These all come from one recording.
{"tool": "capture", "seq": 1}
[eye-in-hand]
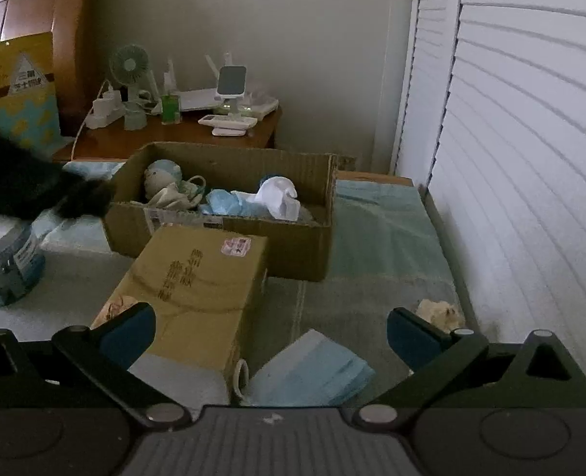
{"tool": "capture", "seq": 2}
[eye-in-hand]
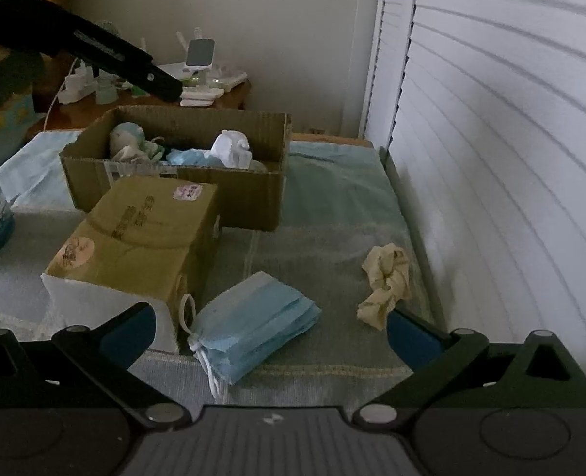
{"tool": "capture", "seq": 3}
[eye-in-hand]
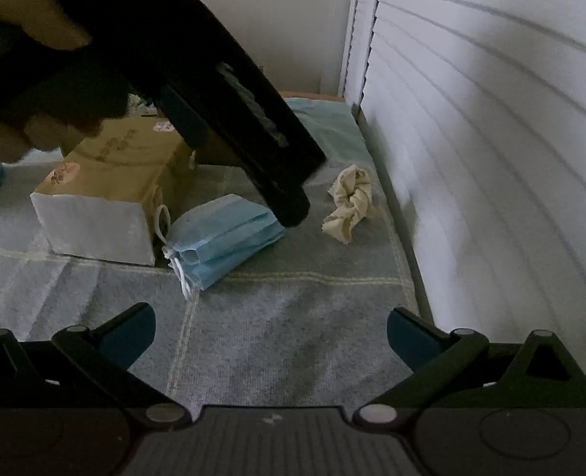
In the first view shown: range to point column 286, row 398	8.0 in.
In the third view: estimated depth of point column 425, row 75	11.0 in.
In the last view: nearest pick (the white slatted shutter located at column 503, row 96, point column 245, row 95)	Point column 245, row 95.
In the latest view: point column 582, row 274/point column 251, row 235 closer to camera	Point column 582, row 274.
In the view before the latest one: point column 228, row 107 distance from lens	30.8 in.
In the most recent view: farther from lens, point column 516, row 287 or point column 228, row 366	Point column 228, row 366.
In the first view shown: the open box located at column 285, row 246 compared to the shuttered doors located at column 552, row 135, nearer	The shuttered doors.
